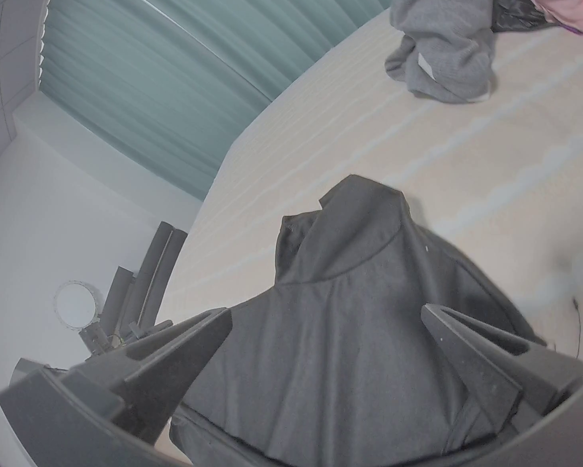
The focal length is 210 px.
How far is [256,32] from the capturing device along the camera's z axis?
3.068 ft

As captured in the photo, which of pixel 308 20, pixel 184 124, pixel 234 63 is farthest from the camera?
pixel 184 124

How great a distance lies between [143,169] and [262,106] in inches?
69.10

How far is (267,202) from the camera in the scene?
41.1 cm

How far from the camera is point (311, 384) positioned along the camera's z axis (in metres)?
0.165

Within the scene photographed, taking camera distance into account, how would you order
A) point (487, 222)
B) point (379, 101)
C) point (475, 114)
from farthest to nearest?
1. point (379, 101)
2. point (475, 114)
3. point (487, 222)

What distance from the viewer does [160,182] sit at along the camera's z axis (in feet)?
7.568

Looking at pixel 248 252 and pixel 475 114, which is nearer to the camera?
pixel 475 114

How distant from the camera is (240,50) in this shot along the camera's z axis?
104.8 centimetres

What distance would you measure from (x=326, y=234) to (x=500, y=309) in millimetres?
147

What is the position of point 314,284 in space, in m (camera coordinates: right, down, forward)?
(0.023, 0.052, 0.208)

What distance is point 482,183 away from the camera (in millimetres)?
118

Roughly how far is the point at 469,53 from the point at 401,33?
38.2cm

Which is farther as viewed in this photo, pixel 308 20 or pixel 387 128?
pixel 308 20

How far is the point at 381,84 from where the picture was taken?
0.284 meters

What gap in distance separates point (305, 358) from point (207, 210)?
84.1cm

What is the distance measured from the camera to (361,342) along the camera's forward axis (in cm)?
14.8

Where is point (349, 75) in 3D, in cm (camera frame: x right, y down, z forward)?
(13.7, -39.6, 41.4)

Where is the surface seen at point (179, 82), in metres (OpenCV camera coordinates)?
(-0.945, -1.156, 1.294)

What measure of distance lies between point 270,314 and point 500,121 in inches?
12.70

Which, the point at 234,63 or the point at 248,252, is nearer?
the point at 248,252

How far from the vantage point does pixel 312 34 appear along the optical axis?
35.72 inches

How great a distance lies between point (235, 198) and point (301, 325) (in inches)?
19.28
